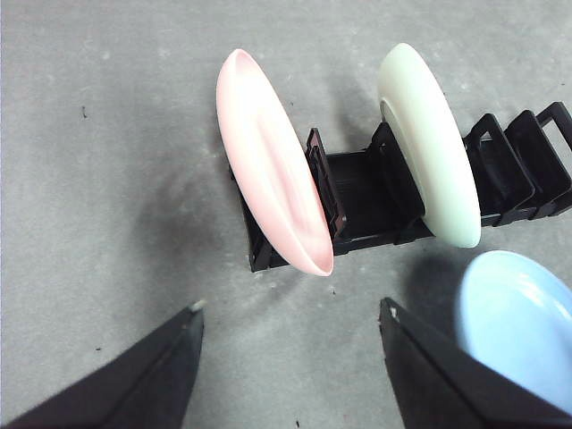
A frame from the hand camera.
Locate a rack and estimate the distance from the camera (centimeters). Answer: (x=357, y=191), 45.9 cm
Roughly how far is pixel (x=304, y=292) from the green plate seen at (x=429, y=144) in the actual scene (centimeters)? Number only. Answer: 18.5
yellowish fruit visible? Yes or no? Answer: no
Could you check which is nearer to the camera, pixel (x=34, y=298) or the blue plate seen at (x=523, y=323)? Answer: pixel (x=34, y=298)
